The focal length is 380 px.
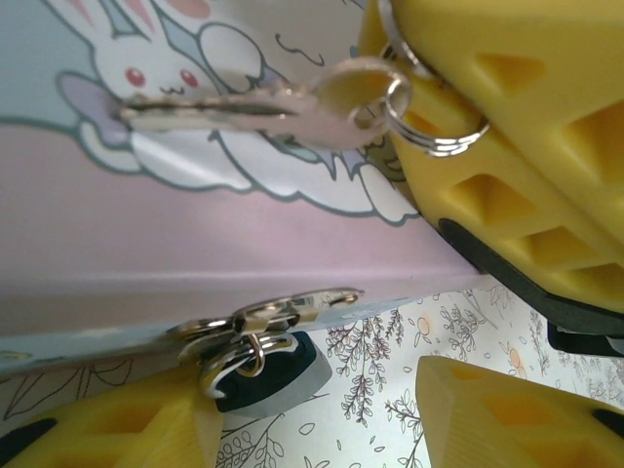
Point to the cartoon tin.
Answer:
(195, 253)

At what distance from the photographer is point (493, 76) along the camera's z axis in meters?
0.04

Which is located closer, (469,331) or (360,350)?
(360,350)

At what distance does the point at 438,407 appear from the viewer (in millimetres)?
78

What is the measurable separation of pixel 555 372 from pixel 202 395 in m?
0.28

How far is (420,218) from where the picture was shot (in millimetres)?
64

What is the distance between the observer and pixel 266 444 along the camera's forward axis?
11.0 cm

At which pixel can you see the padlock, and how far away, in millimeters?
(282, 366), 84 millimeters

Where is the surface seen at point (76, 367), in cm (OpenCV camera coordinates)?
(-5.3, 3.0, 8.4)

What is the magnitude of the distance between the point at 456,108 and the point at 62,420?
0.255 ft

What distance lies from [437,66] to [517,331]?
261mm

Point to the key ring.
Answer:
[429, 148]

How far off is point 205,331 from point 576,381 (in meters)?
0.33

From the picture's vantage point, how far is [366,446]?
13.3 centimetres

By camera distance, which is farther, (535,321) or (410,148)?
(535,321)

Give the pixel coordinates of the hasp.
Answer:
[292, 310]

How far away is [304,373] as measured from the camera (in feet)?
0.28

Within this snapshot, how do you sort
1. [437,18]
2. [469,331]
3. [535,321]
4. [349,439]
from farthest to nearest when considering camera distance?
1. [535,321]
2. [469,331]
3. [349,439]
4. [437,18]

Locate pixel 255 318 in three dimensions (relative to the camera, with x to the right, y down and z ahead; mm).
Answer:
(-10, 14, 65)

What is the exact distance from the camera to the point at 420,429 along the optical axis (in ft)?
0.51

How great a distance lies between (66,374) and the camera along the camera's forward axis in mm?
86
